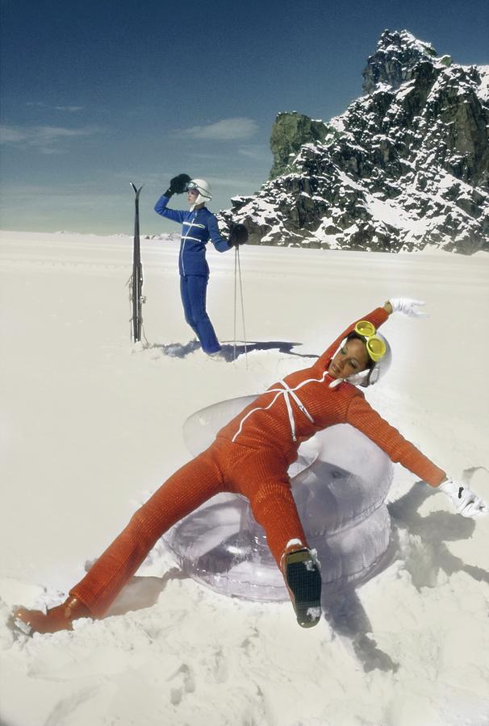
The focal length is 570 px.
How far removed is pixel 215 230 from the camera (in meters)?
6.30

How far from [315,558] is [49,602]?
3.74 feet

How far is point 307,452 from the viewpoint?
3.59 meters

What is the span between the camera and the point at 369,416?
9.47 ft

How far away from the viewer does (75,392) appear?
5301 mm

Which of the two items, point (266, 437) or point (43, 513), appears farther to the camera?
point (43, 513)

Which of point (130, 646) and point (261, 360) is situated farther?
point (261, 360)

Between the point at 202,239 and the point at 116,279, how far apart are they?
8.47m

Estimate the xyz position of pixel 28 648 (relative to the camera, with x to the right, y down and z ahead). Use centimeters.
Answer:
(-84, 111, 219)

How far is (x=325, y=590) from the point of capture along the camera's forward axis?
2.59 meters

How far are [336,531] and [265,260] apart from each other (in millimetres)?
19370

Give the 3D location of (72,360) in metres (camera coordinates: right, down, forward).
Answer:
(-1.94, -0.02, 6.36)

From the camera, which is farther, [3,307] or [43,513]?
[3,307]

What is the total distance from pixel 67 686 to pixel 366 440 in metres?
1.91

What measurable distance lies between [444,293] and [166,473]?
11.4m

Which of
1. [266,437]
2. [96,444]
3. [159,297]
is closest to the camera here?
[266,437]

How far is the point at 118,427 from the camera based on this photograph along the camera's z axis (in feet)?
14.9

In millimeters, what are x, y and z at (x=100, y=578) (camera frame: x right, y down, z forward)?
(-605, 906, 2375)

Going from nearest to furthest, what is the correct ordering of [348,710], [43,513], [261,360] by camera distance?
1. [348,710]
2. [43,513]
3. [261,360]

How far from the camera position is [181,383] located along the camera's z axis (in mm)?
5625

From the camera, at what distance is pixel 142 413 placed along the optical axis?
4832 mm

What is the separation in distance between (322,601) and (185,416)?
2.47 metres

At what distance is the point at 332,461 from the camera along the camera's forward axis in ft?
9.84
